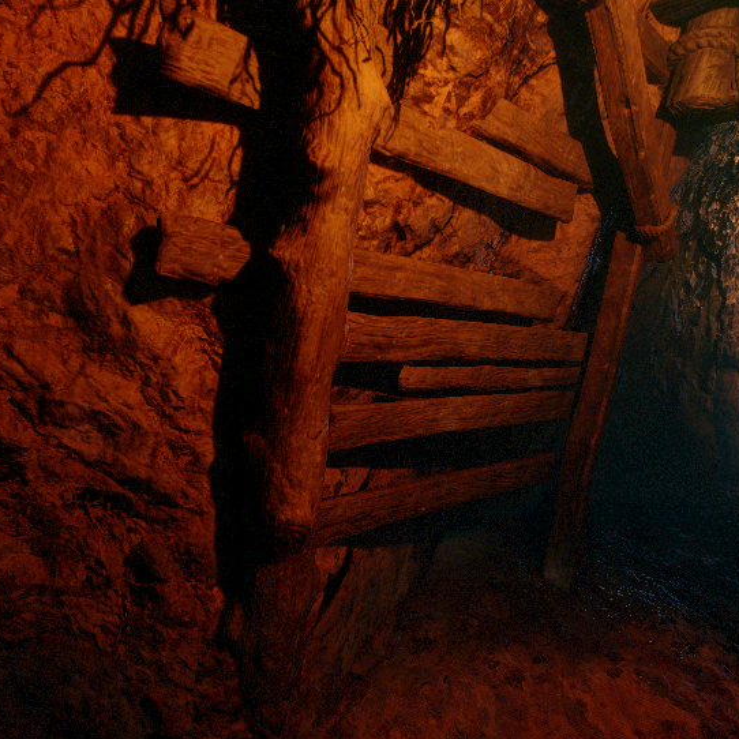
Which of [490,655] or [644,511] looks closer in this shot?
[490,655]

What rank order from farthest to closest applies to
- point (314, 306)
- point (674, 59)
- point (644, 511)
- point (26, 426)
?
point (644, 511), point (674, 59), point (26, 426), point (314, 306)

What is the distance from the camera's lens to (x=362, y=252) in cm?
210

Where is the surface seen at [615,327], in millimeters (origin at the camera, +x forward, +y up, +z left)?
(3271, 322, -1867)

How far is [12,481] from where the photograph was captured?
1871mm

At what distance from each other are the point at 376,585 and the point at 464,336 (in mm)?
1799

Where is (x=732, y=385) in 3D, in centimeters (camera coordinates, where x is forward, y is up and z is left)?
(657, -22, -552)

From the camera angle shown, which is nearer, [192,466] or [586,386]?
[192,466]

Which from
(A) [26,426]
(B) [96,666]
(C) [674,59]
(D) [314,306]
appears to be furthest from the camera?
(C) [674,59]

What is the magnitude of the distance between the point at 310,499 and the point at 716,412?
7.35 meters

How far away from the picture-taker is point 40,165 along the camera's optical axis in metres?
1.60

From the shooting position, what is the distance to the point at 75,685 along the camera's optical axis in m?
2.07

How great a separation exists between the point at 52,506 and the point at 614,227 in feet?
14.4

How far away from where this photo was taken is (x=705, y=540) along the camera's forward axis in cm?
480

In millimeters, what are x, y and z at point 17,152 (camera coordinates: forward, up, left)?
(1569, 795, 1283)

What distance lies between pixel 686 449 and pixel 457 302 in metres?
4.88

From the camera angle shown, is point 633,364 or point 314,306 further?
point 633,364

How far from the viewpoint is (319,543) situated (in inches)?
93.9

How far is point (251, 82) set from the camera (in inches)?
64.6

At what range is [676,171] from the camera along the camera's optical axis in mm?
3642

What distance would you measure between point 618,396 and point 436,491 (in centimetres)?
346

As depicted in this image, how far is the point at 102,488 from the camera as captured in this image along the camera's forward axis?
1971 mm

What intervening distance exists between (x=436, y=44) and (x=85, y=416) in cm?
230
